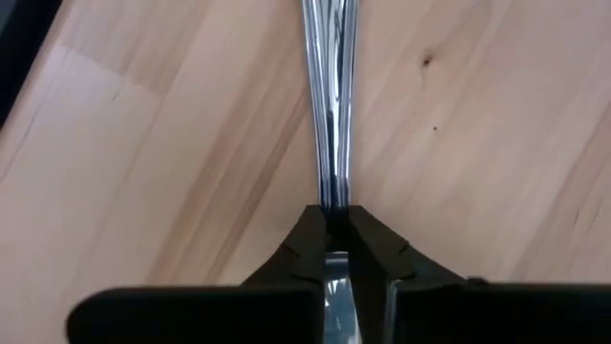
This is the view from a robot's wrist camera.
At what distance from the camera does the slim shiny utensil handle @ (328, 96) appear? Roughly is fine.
About 9 cm
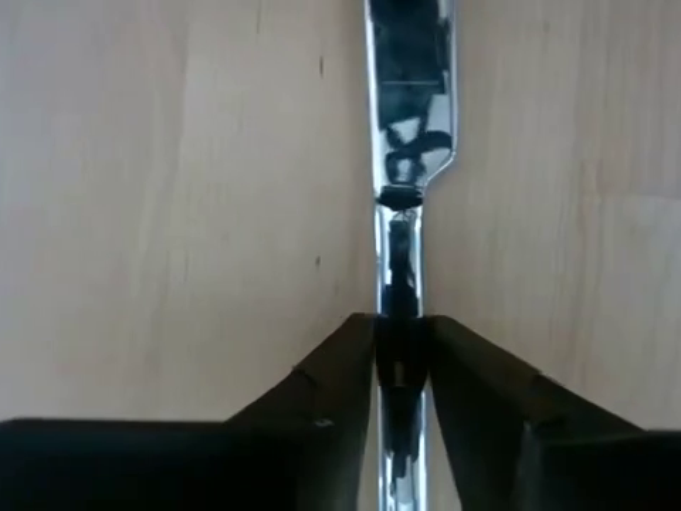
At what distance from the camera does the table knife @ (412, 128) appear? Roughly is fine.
About 9 cm
